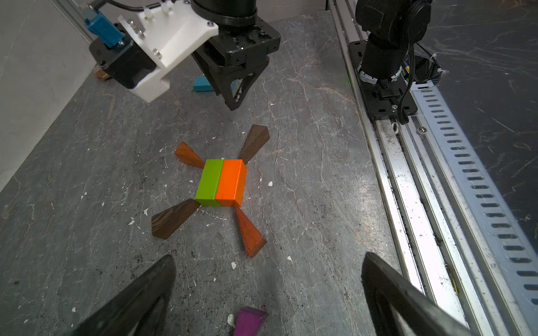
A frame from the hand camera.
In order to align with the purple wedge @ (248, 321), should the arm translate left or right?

Left.

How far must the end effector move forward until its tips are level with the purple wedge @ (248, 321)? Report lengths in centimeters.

I'd say 3.6cm.

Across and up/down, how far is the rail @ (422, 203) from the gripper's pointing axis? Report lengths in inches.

Shift 7.9in to the right and 2.8in down.

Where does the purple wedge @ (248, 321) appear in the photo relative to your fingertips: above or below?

The purple wedge @ (248, 321) appears below the fingertips in the photo.

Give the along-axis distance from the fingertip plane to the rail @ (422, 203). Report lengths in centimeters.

Around 13.2cm forward.

